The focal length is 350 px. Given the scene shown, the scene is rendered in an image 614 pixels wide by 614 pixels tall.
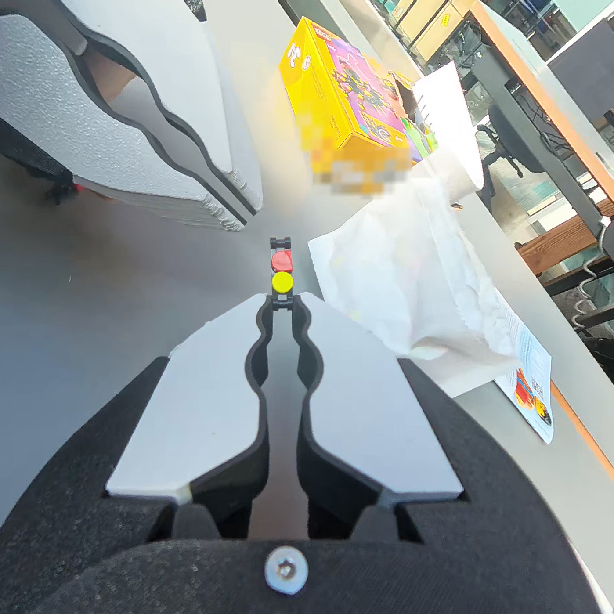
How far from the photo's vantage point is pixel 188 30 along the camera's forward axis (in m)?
0.105

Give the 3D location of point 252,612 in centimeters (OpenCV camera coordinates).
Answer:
(-0.7, 3.9, 4.3)

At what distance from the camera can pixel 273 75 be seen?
0.336 meters

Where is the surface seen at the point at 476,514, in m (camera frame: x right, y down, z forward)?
(0.029, 0.036, 0.060)

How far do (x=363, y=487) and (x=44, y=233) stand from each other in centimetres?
16.8

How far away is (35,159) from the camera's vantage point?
0.344 ft

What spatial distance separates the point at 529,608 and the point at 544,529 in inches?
0.55

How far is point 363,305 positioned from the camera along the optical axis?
0.700ft

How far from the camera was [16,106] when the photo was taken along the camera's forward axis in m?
0.100

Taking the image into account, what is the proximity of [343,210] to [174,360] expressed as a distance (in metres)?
0.240

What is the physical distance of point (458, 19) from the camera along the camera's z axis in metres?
3.584

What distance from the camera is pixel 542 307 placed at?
0.472 metres

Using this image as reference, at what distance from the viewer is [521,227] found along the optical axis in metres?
3.194

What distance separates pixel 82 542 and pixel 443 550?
0.057 meters

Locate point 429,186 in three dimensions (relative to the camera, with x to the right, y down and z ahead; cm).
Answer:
(6.5, -6.4, 19.9)

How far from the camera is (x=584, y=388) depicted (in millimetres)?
431

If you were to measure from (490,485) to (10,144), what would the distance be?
0.151 meters

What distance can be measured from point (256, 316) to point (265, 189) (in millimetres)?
169
